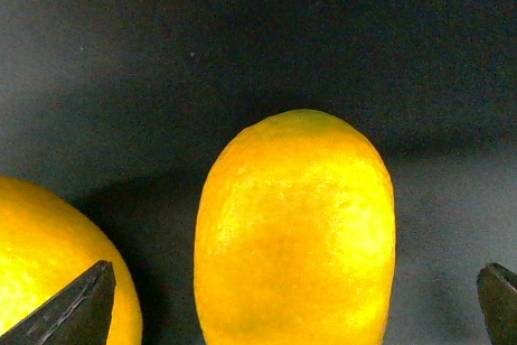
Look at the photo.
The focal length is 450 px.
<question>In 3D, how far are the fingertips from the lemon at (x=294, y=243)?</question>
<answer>roughly 8 mm</answer>
